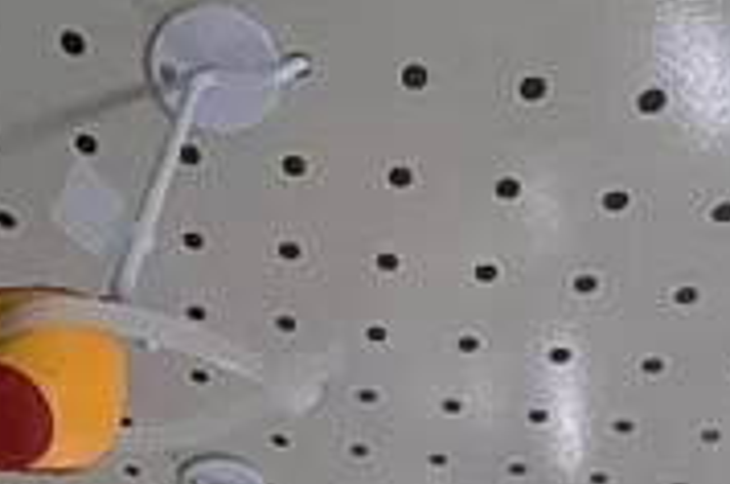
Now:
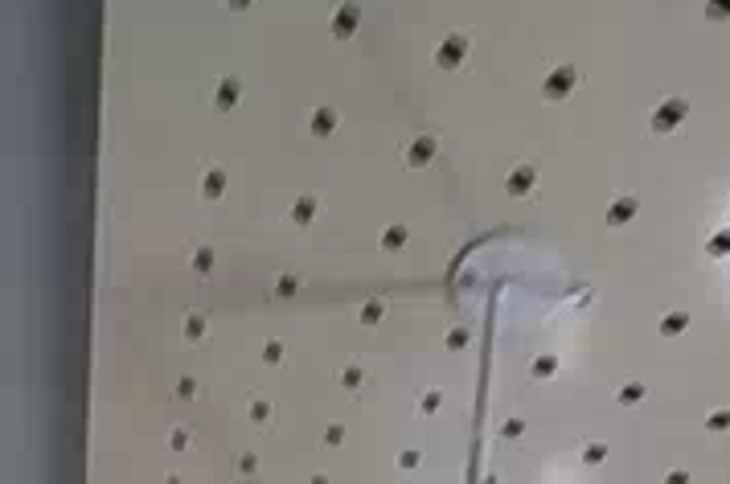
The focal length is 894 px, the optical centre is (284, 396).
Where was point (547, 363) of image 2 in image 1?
[295, 159]
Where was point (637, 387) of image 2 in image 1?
[406, 165]
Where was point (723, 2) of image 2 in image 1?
out of view
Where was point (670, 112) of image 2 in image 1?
out of view
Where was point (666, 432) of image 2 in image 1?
[453, 217]
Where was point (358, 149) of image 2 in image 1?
out of view
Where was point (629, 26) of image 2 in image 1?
out of view
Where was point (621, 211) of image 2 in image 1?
out of view
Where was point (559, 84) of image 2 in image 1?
out of view
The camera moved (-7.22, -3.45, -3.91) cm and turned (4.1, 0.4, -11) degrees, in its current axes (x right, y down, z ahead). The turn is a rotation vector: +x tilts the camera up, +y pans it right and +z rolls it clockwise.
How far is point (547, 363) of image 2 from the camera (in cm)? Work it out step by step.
Same point in image 1: (295, 159)
Lens distortion: small
With the camera's turn undone = (295, 159) rotated by (-4.1, -0.4, 11) degrees = (327, 232)
Parallax in x = 327 − 547 = -220 px
Pixels from centre = 327 − 284 = 43 px
Depth = (focal length × move right − pixels from centre × move ahead) / parallax = (894 × (-7.22) − 43 × (-3.91)) / (-220) = (-6454.68 − (-168.13)) / (-220) = -6286.55 / (-220) = 28.6 cm
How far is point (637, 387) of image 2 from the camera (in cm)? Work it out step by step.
Same point in image 1: (406, 165)
Lens distortion: small
With the camera's turn undone = (406, 165) rotated by (-4.1, -0.4, 11) degrees = (433, 258)
Parallax in x = 433 − 637 = -204 px
Pixels from centre = 433 − 284 = 149 px
Depth = (focal length × move right − pixels from centre × move ahead) / parallax = (894 × (-7.22) − 149 × (-3.91)) / (-204) = (-6454.68 − (-582.59)) / (-204) = -5872.09 / (-204) = 28.8 cm
